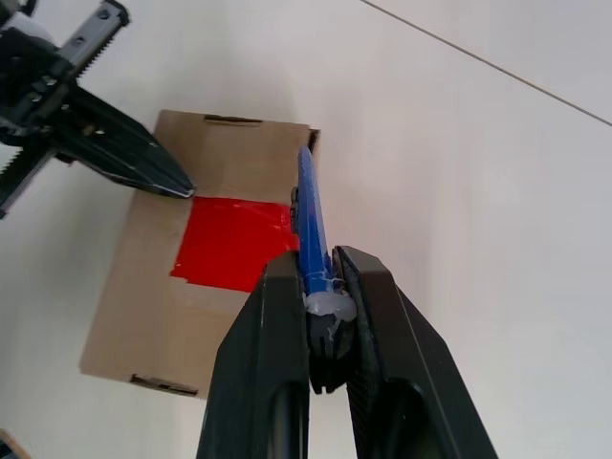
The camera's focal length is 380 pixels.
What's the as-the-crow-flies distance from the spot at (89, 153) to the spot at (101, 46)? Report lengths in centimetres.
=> approx 5.3 centimeters
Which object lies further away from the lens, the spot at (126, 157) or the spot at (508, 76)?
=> The spot at (508, 76) is farther.
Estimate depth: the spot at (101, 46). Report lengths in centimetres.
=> About 18.3 centimeters.
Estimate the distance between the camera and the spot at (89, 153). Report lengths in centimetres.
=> The camera is 18.0 centimeters from the spot at (89, 153).
